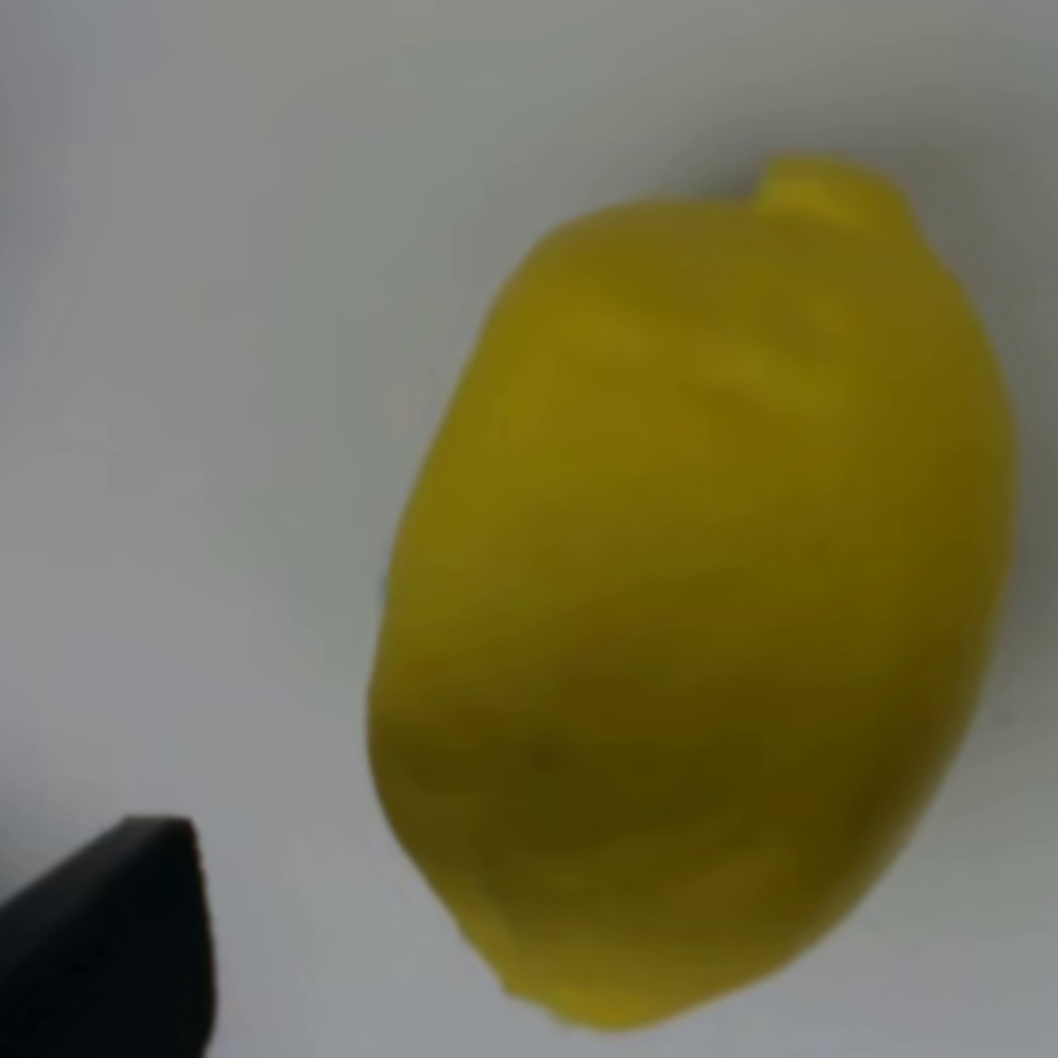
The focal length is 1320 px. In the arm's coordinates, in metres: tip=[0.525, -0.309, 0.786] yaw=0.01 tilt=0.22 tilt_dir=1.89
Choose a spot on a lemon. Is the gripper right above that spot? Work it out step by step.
Lemon: pixel (686, 596)
Going straight down, the gripper lands at: (721, 879)
Gap right in the picture ≈ -0.003 m
Gap up in the picture ≈ 0.026 m
Picture right, in the arm's axes = (cos(yaw), sin(yaw)) = (cos(0.01), sin(0.01)) = (1.000, 0.010)
Picture up, in the arm's axes = (-sin(yaw), cos(yaw)) = (-0.010, 1.000)
Move = gap right · picture right + gap up · picture up = -0.003 · (1.000, 0.010) + 0.026 · (-0.010, 1.000) = (-0.003, 0.026) m
Target = tip + move = (0.525, -0.309) + (-0.003, 0.026) = (0.522, -0.283) m
Distance to move = √((-0.003)² + 0.026²) = 0.026 m
Lined up (within 0.02 m)? 0.026 ≥ 0.02, so no
